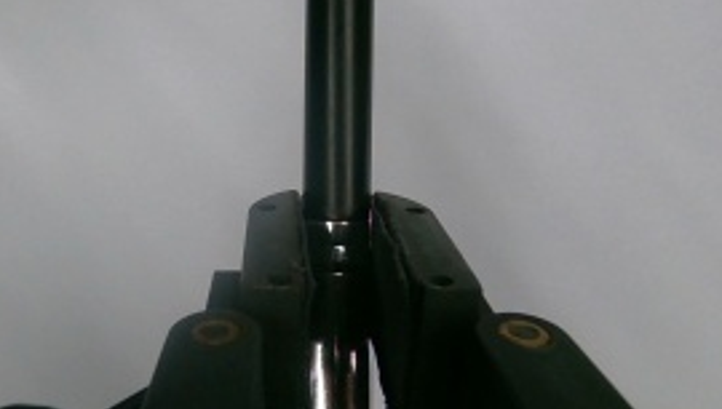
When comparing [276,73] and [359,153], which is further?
[276,73]

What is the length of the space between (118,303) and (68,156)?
0.057m

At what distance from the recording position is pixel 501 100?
22.5 cm

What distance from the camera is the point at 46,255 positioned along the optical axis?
0.643 ft

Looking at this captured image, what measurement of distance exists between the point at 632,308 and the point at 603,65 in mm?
91

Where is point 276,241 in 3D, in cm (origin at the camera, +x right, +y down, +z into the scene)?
(-1.3, 0.6, 8.7)

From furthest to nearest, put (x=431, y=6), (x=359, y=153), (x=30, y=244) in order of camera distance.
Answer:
1. (x=431, y=6)
2. (x=30, y=244)
3. (x=359, y=153)

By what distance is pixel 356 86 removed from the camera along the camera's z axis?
0.279ft

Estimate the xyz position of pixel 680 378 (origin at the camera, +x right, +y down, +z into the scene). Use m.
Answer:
(0.116, 0.064, 0.228)

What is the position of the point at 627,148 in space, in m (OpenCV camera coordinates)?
(0.098, -0.021, 0.231)

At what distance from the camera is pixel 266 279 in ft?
0.250

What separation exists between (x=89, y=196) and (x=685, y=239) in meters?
0.221

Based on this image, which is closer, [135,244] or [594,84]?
[135,244]

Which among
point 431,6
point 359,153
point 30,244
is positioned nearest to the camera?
point 359,153

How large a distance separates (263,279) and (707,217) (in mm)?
212

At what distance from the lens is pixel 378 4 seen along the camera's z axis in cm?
22.1

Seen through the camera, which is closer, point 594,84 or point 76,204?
point 76,204

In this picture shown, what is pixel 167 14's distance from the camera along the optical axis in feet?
0.684

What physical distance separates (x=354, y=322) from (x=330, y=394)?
12 mm

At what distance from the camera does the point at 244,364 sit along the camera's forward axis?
63 millimetres

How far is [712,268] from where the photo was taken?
0.233 m

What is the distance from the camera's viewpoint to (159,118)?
0.674 ft

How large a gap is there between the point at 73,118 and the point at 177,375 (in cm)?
17.2
